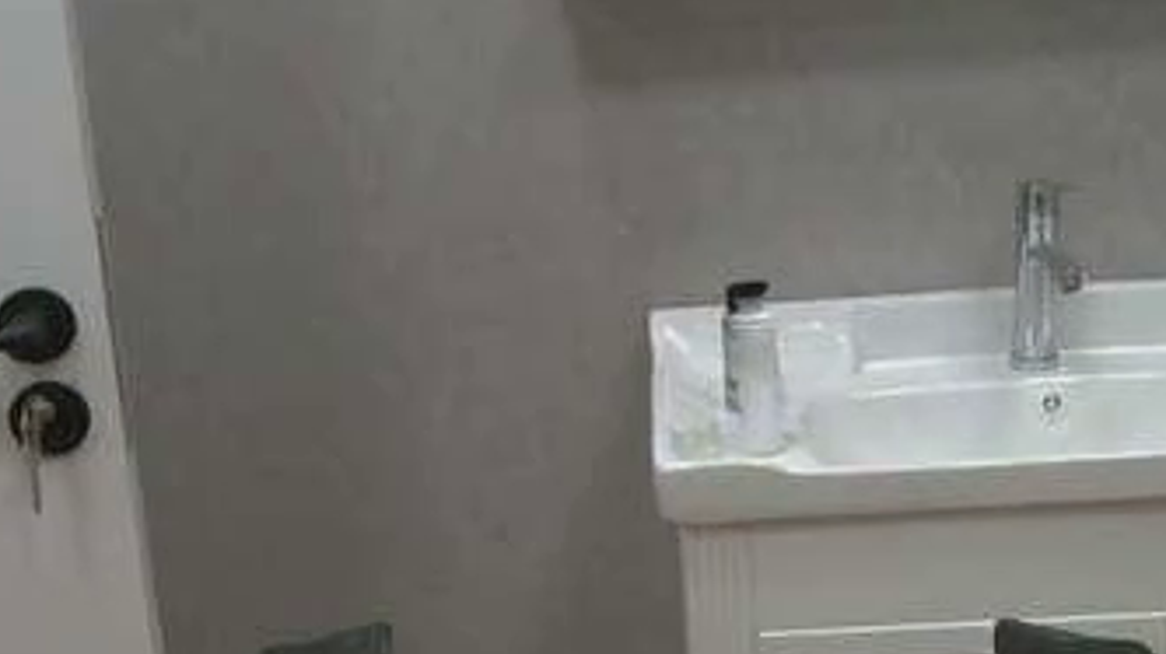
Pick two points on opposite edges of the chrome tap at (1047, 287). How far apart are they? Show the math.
Actual size ~ 18.8 cm
Opposite edges: (1044, 370), (1052, 184)
Apparent size = sqrt((1052 - 1044)**2 + (370 - 184)**2) = 186 px
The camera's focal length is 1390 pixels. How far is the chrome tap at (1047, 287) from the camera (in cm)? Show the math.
Depth = focal length * actual size / apparent size = 1390 * 18.8 / 186 = 140.5 cm
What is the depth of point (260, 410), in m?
1.471
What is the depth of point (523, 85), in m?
1.402
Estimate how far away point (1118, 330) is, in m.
1.420
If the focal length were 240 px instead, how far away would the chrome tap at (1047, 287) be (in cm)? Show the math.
Depth = focal length * actual size / apparent size = 240 * 18.8 / 186 = 24.3 cm
